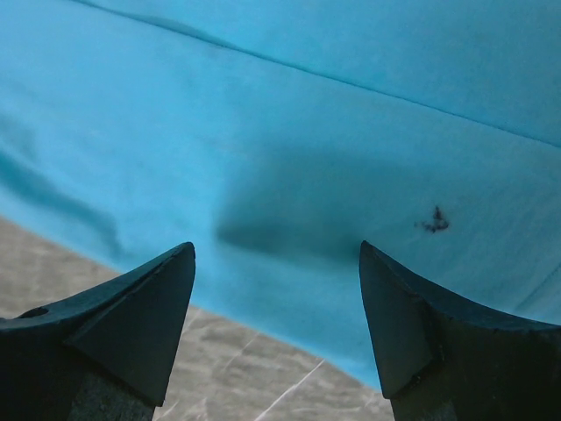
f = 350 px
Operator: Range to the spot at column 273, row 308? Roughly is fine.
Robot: Depth: 7 inches.
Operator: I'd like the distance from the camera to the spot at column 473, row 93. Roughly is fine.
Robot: The camera is 5 inches from the spot at column 473, row 93.
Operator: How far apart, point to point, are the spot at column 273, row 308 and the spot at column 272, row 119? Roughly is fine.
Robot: About 4 inches apart.
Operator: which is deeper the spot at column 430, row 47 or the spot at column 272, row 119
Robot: The spot at column 272, row 119 is further away.
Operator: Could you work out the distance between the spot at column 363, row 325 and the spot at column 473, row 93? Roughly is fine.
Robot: Estimated: 5 inches.
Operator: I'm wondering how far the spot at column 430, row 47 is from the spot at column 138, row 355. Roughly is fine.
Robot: I'd say 5 inches.
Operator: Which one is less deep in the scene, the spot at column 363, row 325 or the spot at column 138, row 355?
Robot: The spot at column 138, row 355.
